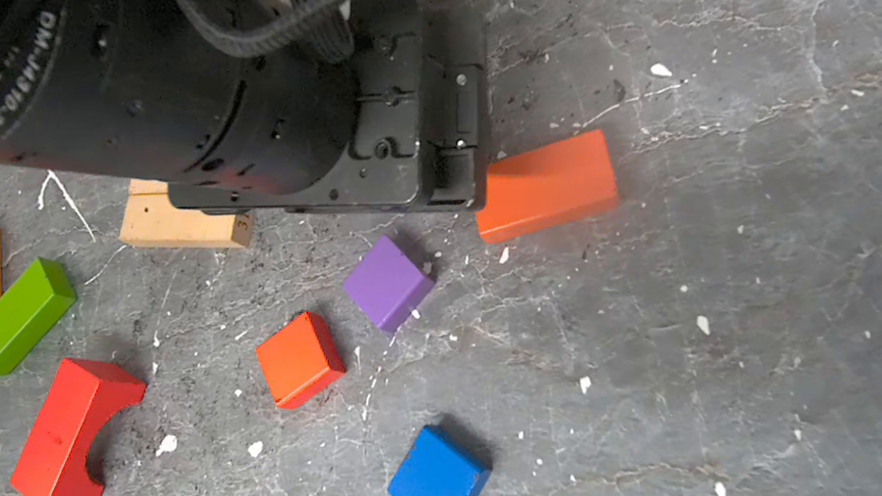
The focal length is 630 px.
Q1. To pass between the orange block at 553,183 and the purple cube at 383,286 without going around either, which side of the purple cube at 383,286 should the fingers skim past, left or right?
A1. right

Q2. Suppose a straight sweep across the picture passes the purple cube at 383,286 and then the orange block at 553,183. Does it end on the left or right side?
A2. right

